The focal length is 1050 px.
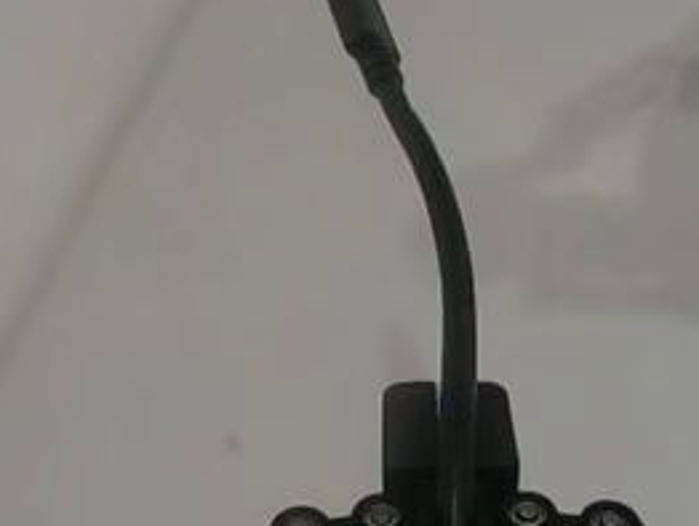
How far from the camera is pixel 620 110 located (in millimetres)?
341

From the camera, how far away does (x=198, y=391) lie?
0.348 m

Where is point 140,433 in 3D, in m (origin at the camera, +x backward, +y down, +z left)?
(-0.349, 0.057, 0.069)

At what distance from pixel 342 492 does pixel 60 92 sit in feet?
0.869

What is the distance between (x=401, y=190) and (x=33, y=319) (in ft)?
0.505

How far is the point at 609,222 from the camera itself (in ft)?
1.029

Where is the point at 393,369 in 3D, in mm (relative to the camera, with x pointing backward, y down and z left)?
(-317, 33, -14)

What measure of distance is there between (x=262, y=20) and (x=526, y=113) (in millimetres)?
164

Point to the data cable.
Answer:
(449,271)

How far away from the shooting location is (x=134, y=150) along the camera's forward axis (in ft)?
1.492

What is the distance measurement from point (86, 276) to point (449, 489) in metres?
0.289

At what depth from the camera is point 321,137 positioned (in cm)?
40.4

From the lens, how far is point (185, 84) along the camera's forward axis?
1.537 ft

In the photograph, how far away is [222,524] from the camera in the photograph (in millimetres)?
310

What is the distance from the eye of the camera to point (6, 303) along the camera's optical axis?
0.428 m
